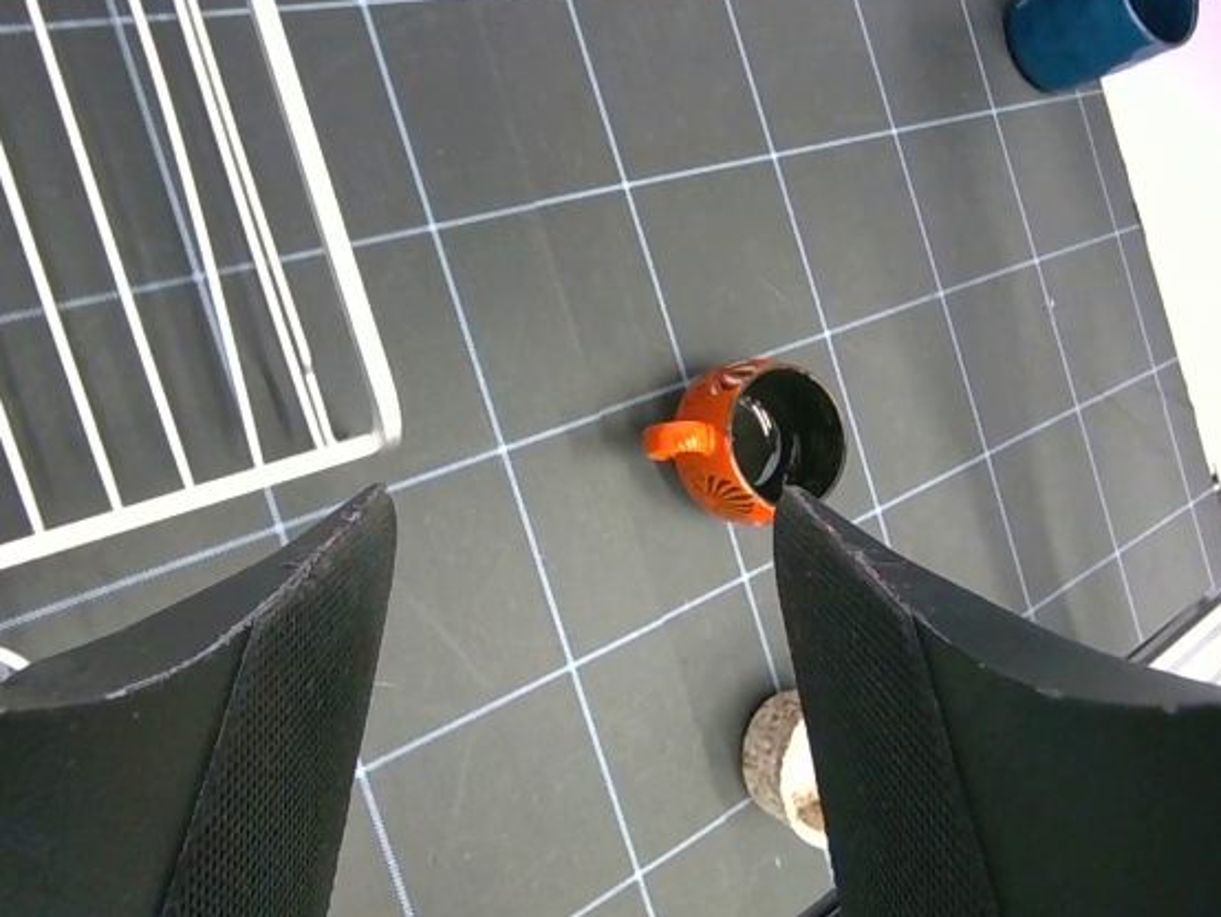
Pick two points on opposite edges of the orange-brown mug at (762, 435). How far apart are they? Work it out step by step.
Actual span ≈ 8.4 cm
Edge pixels: (699, 502), (816, 379)
Span in pixels = √((816 − 699)² + (502 − 379)²) = 170 px
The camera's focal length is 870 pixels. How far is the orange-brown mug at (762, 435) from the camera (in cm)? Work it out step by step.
Distance from the camera = focal length × actual span ÷ span in pixels = 870 × 8.4 ÷ 170 = 43.0 cm
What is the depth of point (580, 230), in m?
0.44
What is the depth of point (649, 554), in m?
0.44
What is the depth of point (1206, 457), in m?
0.68
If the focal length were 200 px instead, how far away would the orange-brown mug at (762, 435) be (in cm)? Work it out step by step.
Distance from the camera = focal length × actual span ÷ span in pixels = 200 × 8.4 ÷ 170 = 9.9 cm
